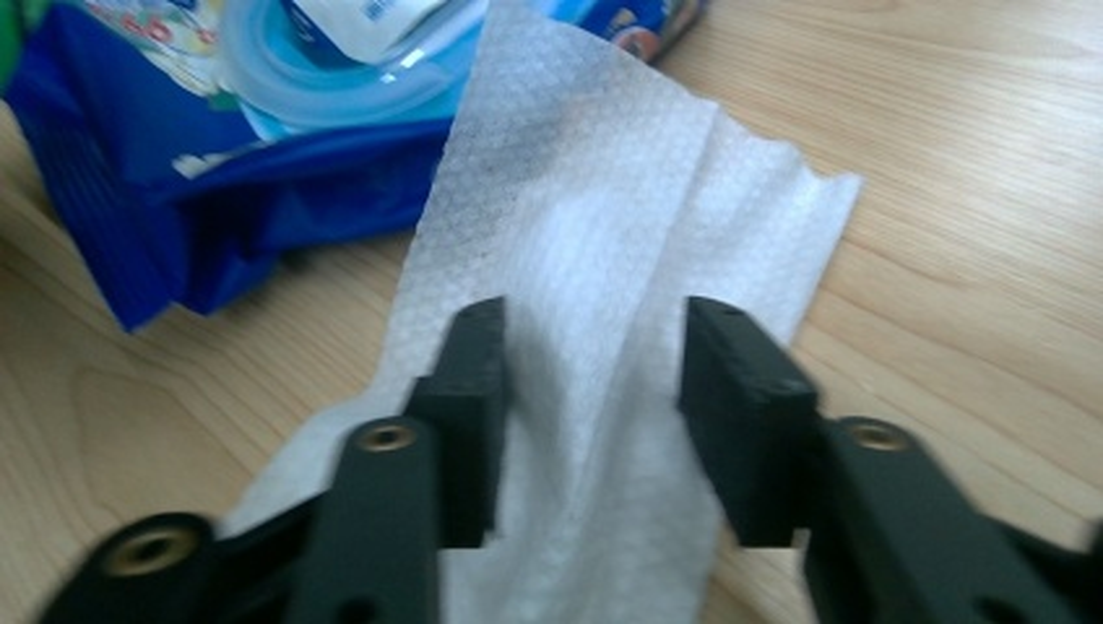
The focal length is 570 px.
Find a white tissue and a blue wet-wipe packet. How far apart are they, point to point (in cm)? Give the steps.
White tissue: at (615, 204), depth ≈ 12.4 cm
Blue wet-wipe packet: at (180, 126), depth ≈ 12.3 cm
Offset in the image plane ≈ 9.7 cm
Depth offset = 12.4 − 12.3 = 0.1 cm
Total distance = √(offset in the image plane² + depth offset²) = √(9.7² + 0.1²) = 9.7 cm
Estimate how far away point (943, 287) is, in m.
0.12
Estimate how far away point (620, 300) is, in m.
0.11
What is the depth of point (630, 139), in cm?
12.9
